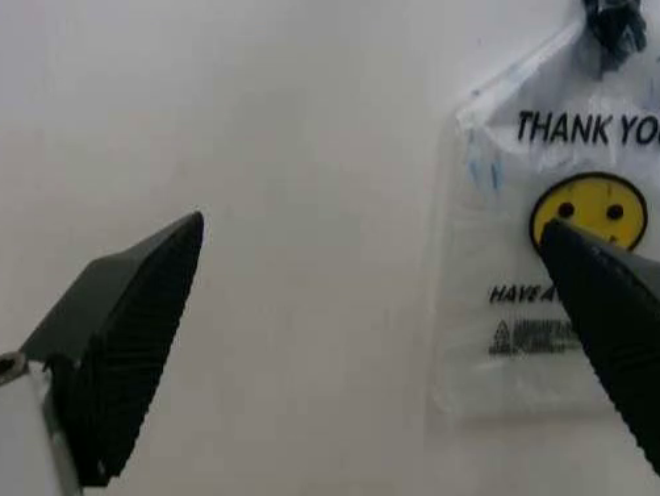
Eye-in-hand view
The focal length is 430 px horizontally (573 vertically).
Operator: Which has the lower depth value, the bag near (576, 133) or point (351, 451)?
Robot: the bag near (576, 133)
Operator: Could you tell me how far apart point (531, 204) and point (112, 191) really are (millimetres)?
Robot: around 480 millimetres
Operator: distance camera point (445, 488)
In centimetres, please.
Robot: around 58 centimetres
